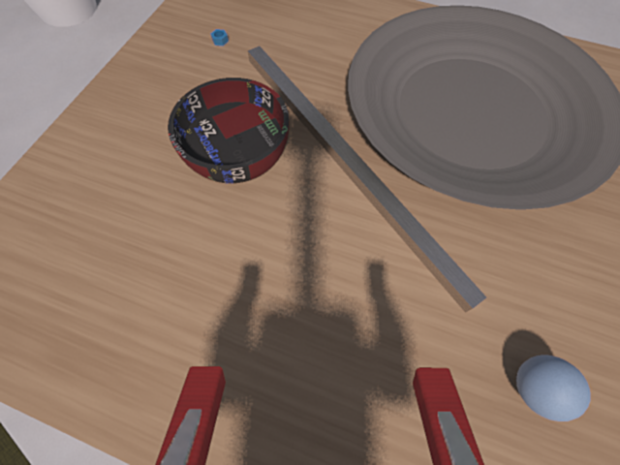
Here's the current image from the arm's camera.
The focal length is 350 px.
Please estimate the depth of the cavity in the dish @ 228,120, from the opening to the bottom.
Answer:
1.8 centimeters
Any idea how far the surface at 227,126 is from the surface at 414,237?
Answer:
15.8 centimeters
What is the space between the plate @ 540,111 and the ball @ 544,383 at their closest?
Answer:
8.4 centimeters
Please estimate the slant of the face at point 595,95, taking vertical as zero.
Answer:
63°
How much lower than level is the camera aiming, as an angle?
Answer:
65°
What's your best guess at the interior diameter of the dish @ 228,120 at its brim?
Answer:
7.6 centimeters
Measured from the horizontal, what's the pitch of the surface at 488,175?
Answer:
22°
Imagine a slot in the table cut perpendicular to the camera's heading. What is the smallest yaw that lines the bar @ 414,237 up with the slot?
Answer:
56°
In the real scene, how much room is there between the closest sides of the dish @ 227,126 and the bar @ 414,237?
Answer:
1.2 centimeters
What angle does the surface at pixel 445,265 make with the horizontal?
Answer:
0°
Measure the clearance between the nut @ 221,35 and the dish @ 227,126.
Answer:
6.9 centimeters
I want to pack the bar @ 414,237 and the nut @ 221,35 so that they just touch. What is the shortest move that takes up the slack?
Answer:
3.1 centimeters
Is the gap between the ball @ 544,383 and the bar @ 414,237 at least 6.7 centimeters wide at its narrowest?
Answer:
Nope
